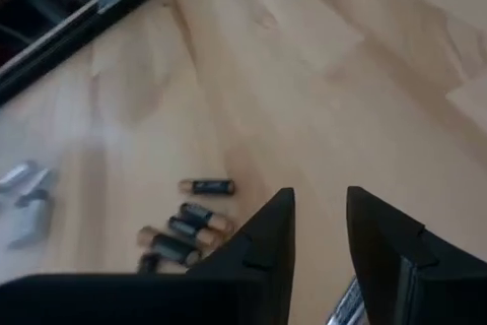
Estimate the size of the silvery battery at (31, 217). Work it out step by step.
Actual span ≈ 4.1 cm
Edge pixels: (27, 245), (35, 199)
Span in pixels = √((35 - 27)² + (245 - 199)²) = 47 px
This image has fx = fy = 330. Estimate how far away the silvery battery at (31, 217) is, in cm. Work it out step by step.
Distance from the camera = focal length · actual span / span in pixels = 330 · 4.1 / 47 = 28.8 cm
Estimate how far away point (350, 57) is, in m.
0.240
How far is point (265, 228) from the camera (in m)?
0.075
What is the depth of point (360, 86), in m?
0.220
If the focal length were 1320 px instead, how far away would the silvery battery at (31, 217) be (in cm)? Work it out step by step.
Distance from the camera = focal length · actual span / span in pixels = 1320 · 4.1 / 47 = 115.1 cm
